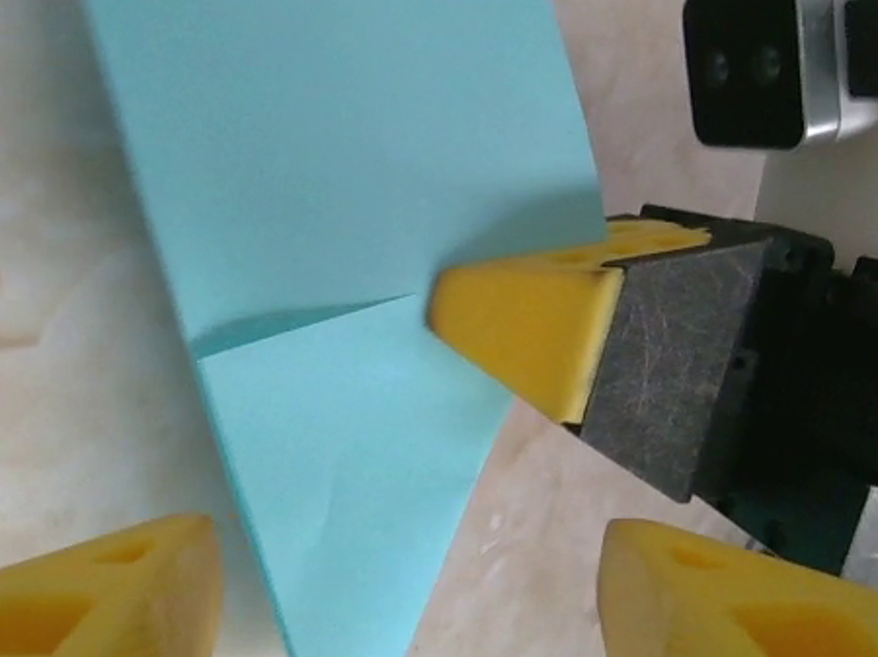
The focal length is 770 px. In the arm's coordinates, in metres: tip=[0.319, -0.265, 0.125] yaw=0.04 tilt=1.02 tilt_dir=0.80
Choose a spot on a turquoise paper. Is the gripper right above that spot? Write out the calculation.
Turquoise paper: pixel (338, 192)
Going straight down, the gripper lands at: (13, 489)
Gap right in the picture ~ 0.036 m
Gap up in the picture ~ 0.063 m
Picture right, in the arm's axes = (cos(yaw), sin(yaw)) = (cos(0.04), sin(0.04)) = (0.999, 0.040)
Picture up, in the arm's axes = (-sin(yaw), cos(yaw)) = (-0.040, 0.999)
Move = gap right * picture right + gap up * picture up = 0.036 * (0.999, 0.040) + 0.063 * (-0.040, 0.999) = (0.033, 0.064) m
New position = tip + move = (0.319, -0.265) + (0.033, 0.064) = (0.352, -0.201) m
Distance to move = sqrt(0.033**2 + 0.064**2) = 0.072 m
Lined up (within 0.02 m)? 0.072 >= 0.02, so no
